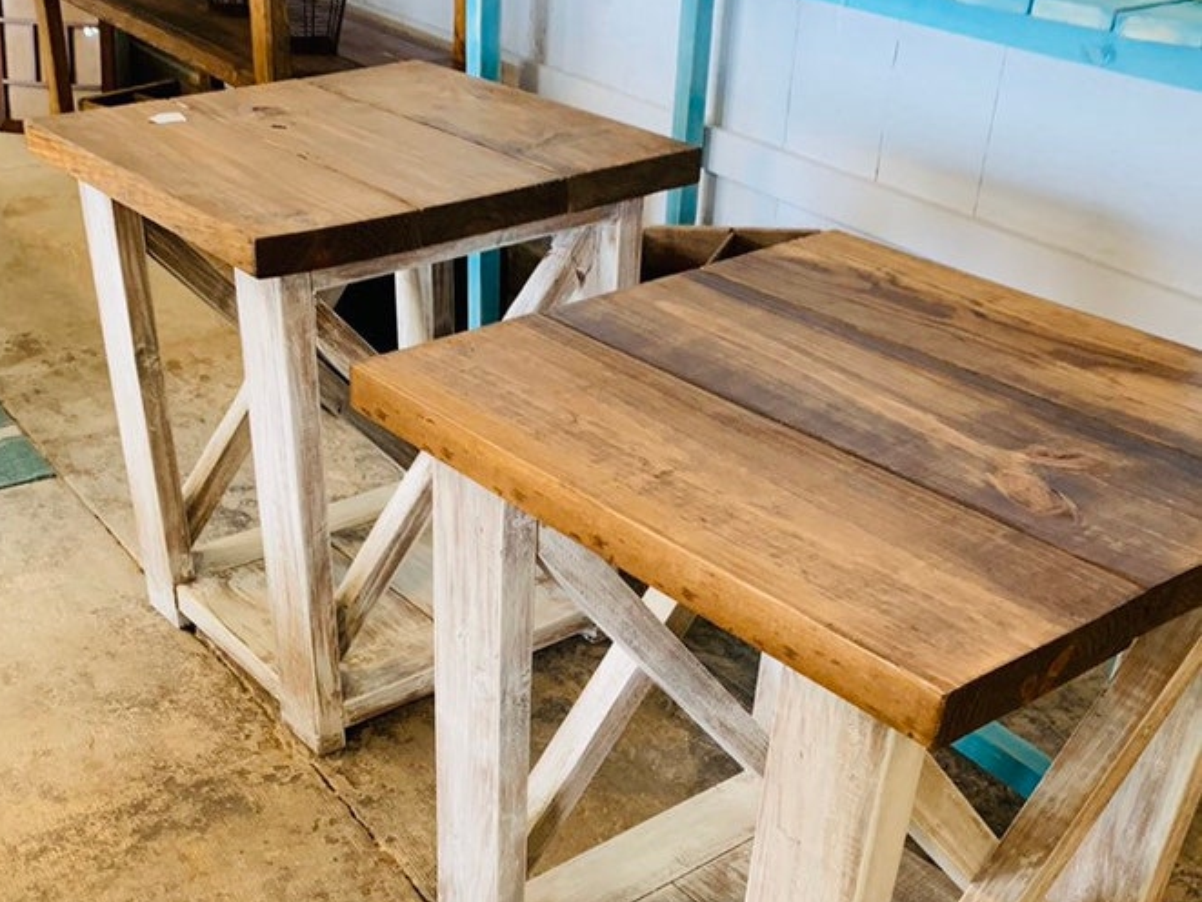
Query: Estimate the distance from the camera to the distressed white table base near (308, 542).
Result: approx. 2.2 meters
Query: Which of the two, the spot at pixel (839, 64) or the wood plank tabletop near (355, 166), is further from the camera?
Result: the spot at pixel (839, 64)
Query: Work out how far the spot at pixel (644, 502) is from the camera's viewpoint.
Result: approx. 1.5 meters
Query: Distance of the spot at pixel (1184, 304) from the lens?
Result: approx. 2.2 meters
